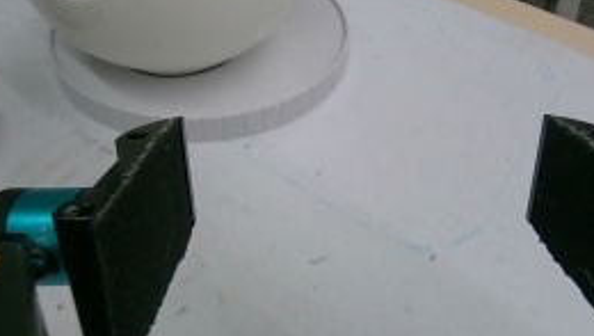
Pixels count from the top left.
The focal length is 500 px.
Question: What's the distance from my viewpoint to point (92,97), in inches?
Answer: 9.7 inches

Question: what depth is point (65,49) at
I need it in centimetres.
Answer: 27.1 centimetres

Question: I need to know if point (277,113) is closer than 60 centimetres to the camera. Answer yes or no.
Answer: yes

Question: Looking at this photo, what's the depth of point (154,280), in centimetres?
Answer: 9.1 centimetres

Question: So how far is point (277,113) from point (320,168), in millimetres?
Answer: 37 millimetres

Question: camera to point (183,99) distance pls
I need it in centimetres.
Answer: 24.6 centimetres

